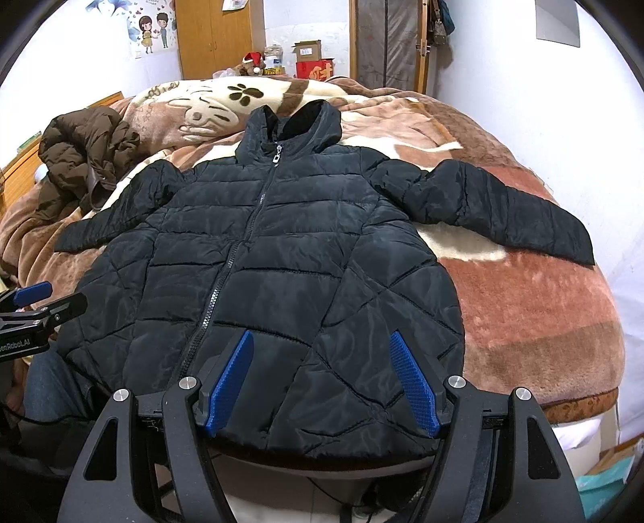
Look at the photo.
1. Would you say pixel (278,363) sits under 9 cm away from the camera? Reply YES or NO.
NO
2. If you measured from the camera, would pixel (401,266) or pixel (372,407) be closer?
pixel (372,407)
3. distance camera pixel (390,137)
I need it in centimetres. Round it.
61
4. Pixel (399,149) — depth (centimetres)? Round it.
55
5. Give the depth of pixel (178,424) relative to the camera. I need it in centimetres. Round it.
5
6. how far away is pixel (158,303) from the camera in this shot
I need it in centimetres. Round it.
25
